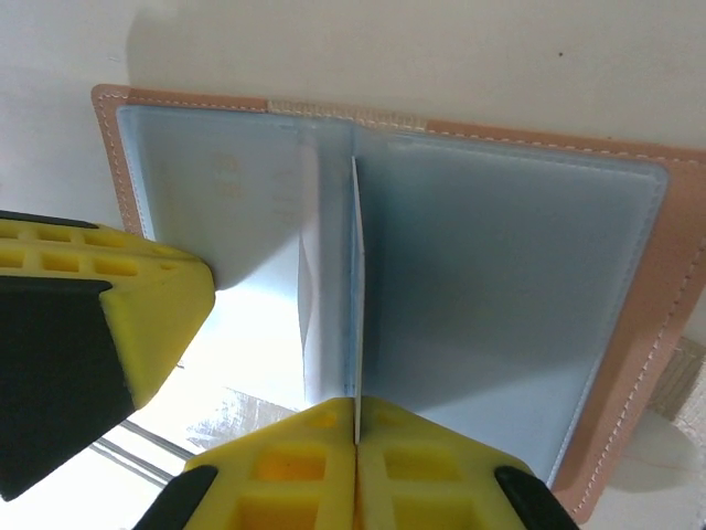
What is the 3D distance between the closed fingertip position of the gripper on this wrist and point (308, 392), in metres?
0.04

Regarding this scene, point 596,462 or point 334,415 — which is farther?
point 596,462

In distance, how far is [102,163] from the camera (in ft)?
0.48

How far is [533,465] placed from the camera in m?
0.11

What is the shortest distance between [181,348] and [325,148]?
0.07 m

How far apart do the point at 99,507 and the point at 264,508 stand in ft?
1.03

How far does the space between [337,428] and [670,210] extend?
2.77 inches

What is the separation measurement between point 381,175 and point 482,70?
0.096ft

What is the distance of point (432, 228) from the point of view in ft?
0.32

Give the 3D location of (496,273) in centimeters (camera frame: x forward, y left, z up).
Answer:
(9.5, -3.2, -0.2)

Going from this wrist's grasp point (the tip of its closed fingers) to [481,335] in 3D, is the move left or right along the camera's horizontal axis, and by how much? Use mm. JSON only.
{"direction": "right", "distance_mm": 29}

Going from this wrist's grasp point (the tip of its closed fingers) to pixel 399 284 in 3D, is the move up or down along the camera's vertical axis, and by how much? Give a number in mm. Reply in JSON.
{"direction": "up", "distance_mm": 29}

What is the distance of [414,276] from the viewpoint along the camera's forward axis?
4.12 inches

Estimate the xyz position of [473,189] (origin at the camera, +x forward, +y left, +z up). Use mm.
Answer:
(89, -25, 16)

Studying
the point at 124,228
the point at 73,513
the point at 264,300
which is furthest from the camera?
the point at 73,513

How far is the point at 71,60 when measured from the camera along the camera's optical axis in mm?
132

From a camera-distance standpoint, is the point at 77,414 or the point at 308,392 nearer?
the point at 77,414

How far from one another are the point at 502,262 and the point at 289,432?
5.6cm

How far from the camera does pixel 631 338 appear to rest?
8.8 centimetres

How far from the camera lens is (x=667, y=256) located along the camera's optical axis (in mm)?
79

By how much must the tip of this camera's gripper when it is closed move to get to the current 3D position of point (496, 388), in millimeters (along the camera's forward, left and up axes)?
(12, -34, 4)

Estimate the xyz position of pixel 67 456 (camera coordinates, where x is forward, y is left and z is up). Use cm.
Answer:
(10.4, 6.8, -4.6)

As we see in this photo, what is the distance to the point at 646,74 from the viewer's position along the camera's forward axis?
76 millimetres

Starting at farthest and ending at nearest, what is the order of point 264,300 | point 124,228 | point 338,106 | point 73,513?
point 73,513
point 124,228
point 264,300
point 338,106

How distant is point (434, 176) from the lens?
0.09 meters

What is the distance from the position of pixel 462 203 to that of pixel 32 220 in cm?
11.6

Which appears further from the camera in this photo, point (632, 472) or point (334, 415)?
point (632, 472)
